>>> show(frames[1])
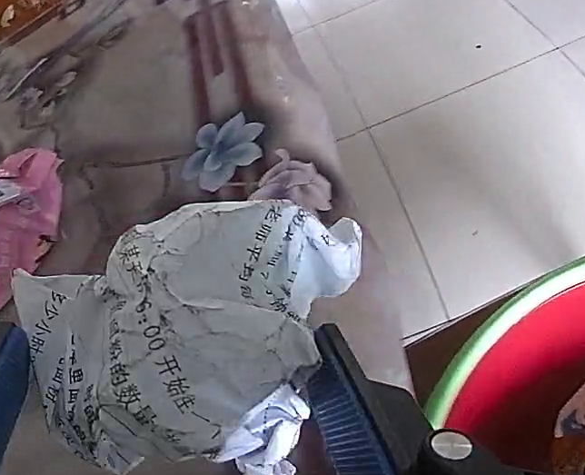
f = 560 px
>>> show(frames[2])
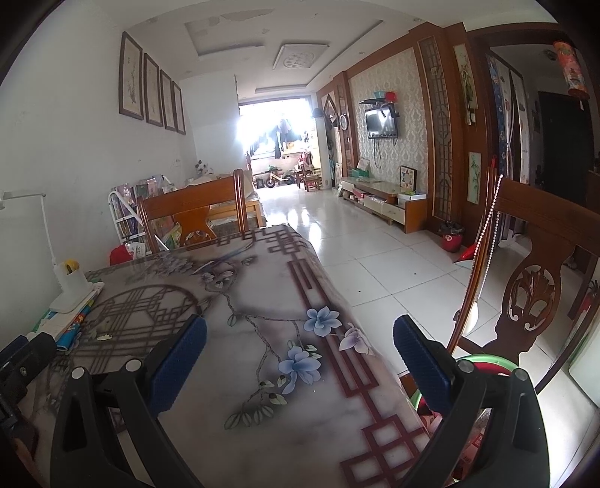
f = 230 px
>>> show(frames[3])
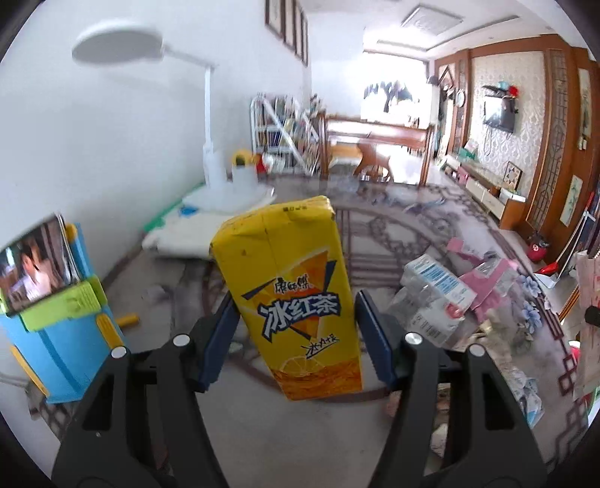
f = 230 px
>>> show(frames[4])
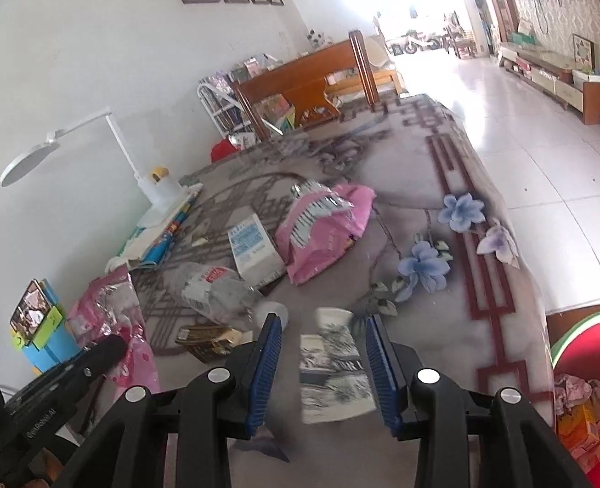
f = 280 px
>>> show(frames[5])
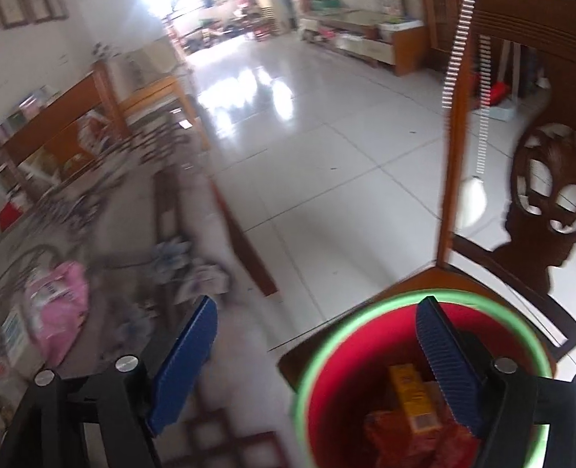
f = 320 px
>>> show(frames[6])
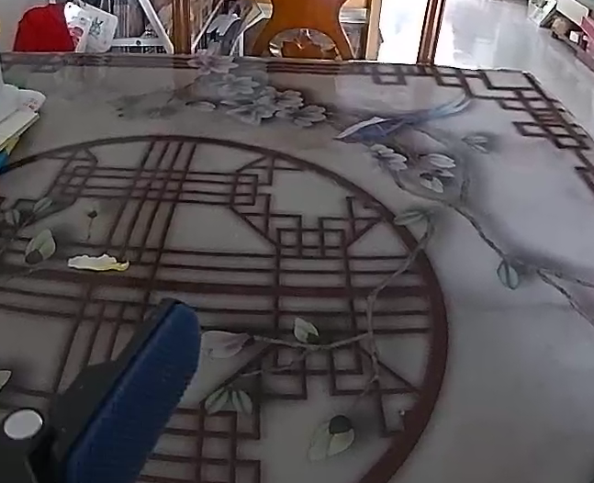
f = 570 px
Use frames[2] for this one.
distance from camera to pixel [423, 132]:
81.2 in
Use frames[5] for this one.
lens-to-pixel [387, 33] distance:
76.4 in
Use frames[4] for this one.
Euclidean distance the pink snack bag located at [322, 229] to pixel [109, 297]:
8.3 in
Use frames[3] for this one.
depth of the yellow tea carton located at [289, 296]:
3.8 in
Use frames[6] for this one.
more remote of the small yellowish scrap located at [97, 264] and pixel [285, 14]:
pixel [285, 14]
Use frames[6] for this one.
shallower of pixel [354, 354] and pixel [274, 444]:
pixel [274, 444]
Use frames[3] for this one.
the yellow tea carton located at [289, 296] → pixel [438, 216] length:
21.3 in
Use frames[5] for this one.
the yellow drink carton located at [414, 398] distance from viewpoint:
13.1 in
